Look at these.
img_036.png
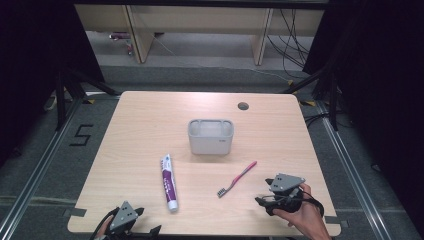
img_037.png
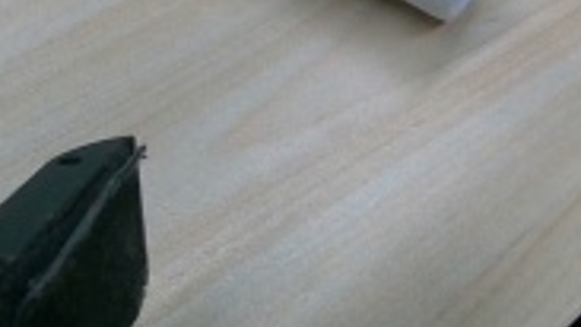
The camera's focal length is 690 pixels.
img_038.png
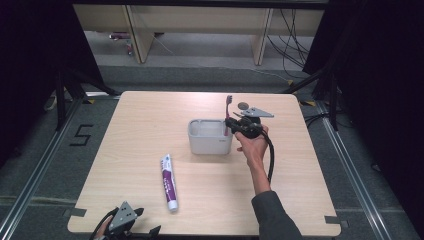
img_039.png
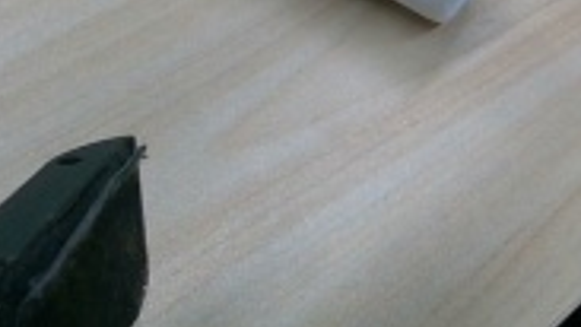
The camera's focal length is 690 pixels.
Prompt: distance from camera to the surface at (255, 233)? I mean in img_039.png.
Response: Around 131 millimetres.

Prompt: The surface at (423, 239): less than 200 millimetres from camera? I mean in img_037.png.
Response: Yes

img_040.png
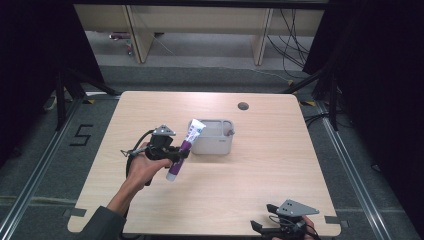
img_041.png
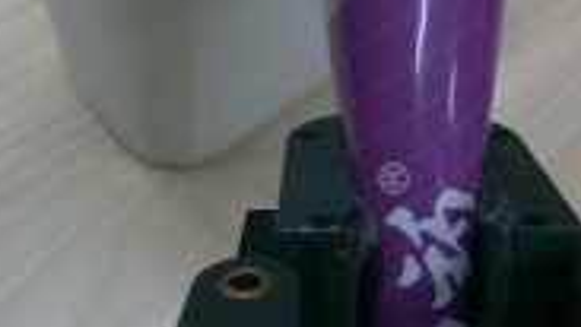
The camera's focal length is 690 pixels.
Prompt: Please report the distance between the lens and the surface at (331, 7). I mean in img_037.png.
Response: The depth is 155 millimetres.

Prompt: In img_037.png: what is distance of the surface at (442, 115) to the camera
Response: It's about 143 millimetres away.

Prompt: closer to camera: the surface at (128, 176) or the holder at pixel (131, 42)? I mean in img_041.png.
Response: The nearer one is the holder at pixel (131, 42).

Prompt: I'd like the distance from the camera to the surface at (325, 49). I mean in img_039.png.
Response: Approximately 152 millimetres.

